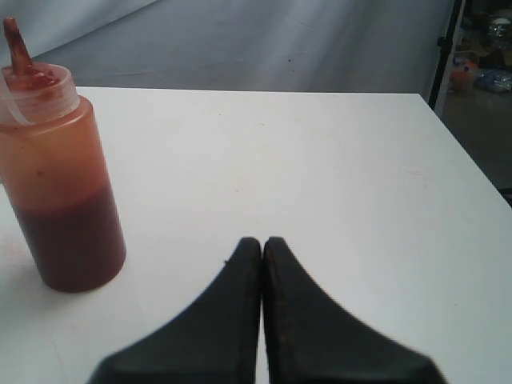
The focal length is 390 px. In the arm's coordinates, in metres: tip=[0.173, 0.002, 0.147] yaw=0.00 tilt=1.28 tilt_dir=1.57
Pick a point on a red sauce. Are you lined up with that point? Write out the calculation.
Red sauce: at (73, 240)
Spot straight below the gripper: below the picture
Error right in the picture ≈ -0.141 m
Error up in the picture ≈ 0.142 m
Picture right, in the arm's axes = (cos(yaw), sin(yaw)) = (cos(0.00), sin(0.00)) = (1.000, 0.000)
Picture up, in the arm's axes = (-sin(yaw), cos(yaw)) = (0.000, 1.000)
Move = error right × picture right + error up × picture up = -0.141 × (1.000, 0.000) + 0.142 × (0.000, 1.000) = (-0.141, 0.142) m
New position = tip + move = (0.173, 0.002) + (-0.141, 0.142) = (0.032, 0.144) m
Length of the move = √((-0.141)² + 0.142²) = 0.200 m
Lined up (within 0.02 m)? 0.200 ≥ 0.02, so no
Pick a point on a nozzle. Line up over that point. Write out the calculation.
Nozzle: at (12, 36)
Spot straight below the gripper: below the picture
Error right in the picture ≈ -0.152 m
Error up in the picture ≈ 0.171 m
Picture right, in the arm's axes = (cos(yaw), sin(yaw)) = (cos(0.00), sin(0.00)) = (1.000, 0.000)
Picture up, in the arm's axes = (-sin(yaw), cos(yaw)) = (0.000, 1.000)
Move = error right × picture right + error up × picture up = -0.152 × (1.000, 0.000) + 0.171 × (0.000, 1.000) = (-0.152, 0.171) m
New position = tip + move = (0.173, 0.002) + (-0.152, 0.171) = (0.021, 0.173) m
Length of the move = √((-0.152)² + 0.171²) = 0.229 m
Lined up to begin with (within 0.02 m)? 0.229 ≥ 0.02, so no
